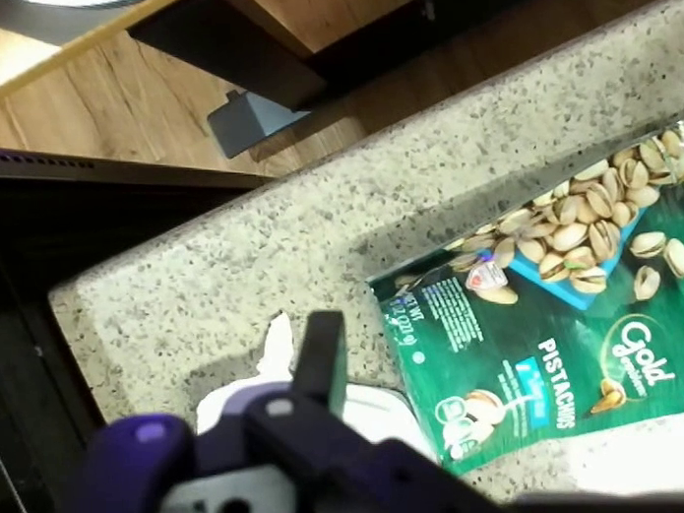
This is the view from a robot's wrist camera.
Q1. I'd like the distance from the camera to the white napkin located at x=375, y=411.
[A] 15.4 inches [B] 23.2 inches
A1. A

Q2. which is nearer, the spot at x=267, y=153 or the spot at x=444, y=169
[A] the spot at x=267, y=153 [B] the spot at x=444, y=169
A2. B

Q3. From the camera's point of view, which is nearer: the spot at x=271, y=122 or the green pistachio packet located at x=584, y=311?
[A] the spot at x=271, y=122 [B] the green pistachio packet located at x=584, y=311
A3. B

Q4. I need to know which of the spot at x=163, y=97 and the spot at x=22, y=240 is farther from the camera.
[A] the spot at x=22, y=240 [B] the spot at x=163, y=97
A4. B

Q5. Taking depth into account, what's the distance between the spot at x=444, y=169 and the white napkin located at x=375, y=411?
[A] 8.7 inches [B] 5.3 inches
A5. B

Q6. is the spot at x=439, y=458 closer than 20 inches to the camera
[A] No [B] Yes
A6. B

